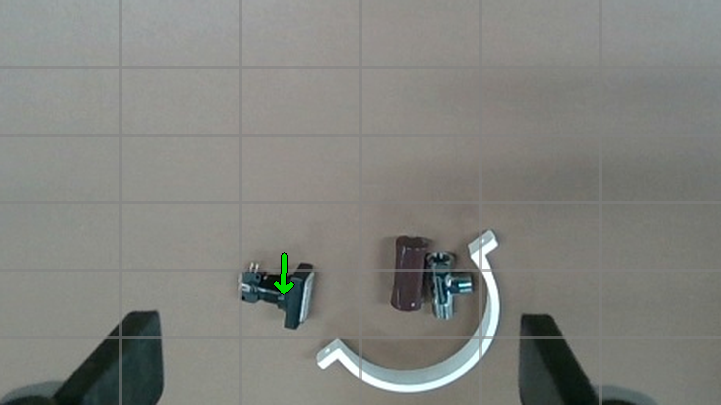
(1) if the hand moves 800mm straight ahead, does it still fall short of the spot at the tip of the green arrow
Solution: No
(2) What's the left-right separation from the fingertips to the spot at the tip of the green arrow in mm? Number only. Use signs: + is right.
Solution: -75
